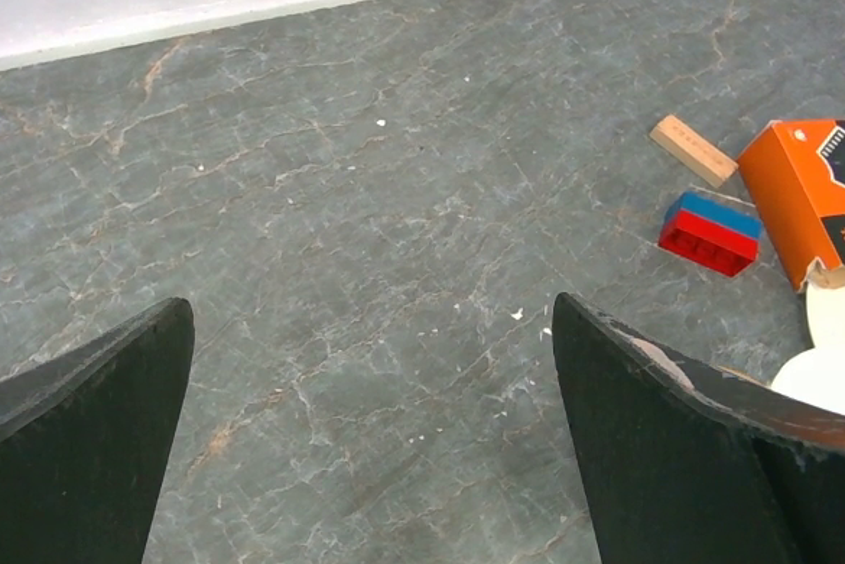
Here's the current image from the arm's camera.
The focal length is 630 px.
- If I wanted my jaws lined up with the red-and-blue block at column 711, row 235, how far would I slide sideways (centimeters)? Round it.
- Best guess: 26 cm right.
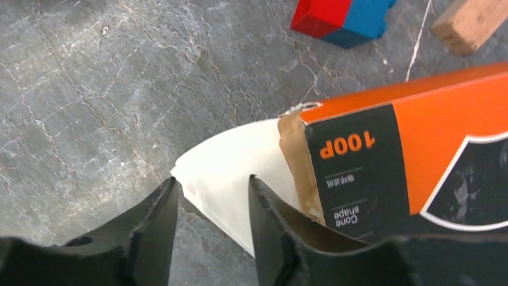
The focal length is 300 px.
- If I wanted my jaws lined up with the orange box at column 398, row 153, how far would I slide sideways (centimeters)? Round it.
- Best guess: 9 cm right.
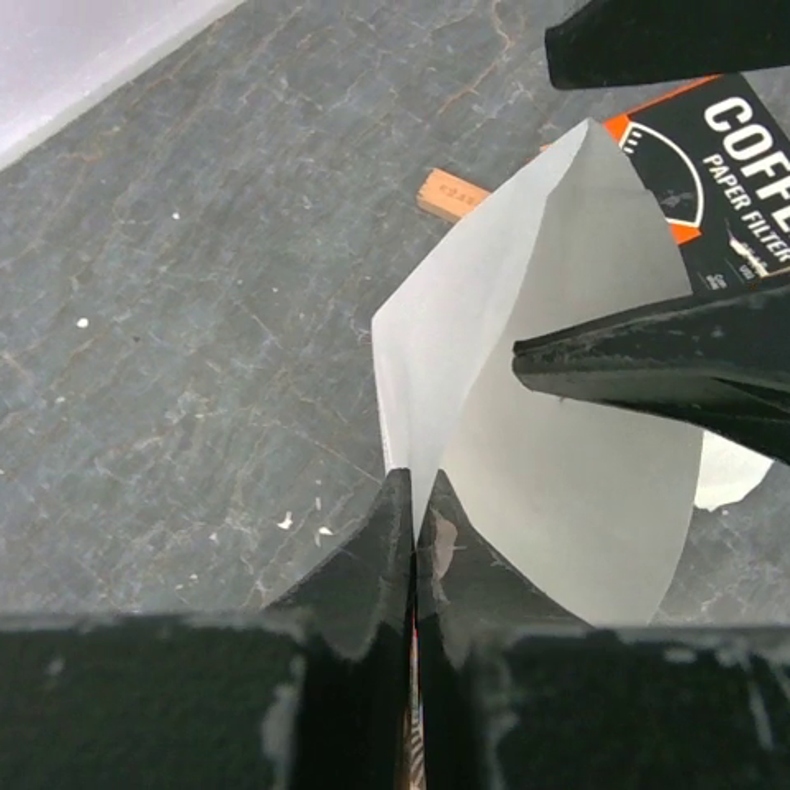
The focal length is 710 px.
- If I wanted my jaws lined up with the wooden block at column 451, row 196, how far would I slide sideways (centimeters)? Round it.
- Best guess: 2 cm right.
